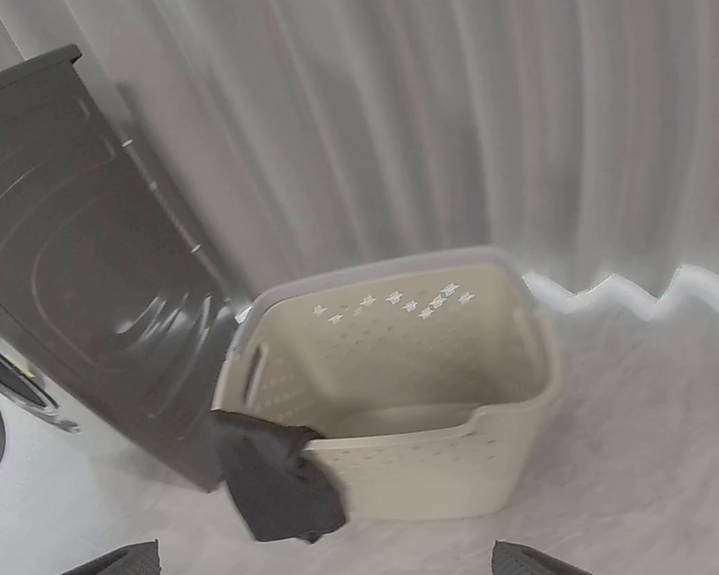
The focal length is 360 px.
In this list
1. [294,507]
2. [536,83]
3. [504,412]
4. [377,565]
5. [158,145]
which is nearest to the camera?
[504,412]

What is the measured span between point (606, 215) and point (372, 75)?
1.700ft

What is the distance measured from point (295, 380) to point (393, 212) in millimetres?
398

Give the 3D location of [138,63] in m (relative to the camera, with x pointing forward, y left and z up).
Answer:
(0.609, 0.426, 0.483)

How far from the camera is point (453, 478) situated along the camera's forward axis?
392 mm

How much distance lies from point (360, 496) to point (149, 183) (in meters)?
0.661

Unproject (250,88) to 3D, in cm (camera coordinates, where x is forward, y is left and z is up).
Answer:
(64.1, 19.5, 38.7)

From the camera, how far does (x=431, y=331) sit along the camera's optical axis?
567mm

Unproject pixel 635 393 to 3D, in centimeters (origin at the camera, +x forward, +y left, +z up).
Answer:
(59.2, -54.6, -17.7)

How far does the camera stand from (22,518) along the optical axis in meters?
0.696

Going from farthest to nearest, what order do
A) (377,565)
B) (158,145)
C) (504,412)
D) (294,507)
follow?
(158,145), (377,565), (294,507), (504,412)

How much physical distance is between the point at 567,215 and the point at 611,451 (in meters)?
0.457

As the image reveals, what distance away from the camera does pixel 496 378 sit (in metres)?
0.581

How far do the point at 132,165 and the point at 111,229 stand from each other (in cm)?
13.8

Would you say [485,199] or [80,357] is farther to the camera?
[485,199]

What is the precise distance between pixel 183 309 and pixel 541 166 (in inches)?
29.33

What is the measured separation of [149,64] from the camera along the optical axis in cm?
62.1

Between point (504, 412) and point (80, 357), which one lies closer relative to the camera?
point (504, 412)

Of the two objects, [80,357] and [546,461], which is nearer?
[80,357]

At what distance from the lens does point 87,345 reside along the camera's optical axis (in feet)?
1.471

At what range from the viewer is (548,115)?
61.1 cm

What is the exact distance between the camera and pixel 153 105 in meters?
0.661

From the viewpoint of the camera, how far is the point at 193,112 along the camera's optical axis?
2.320 ft
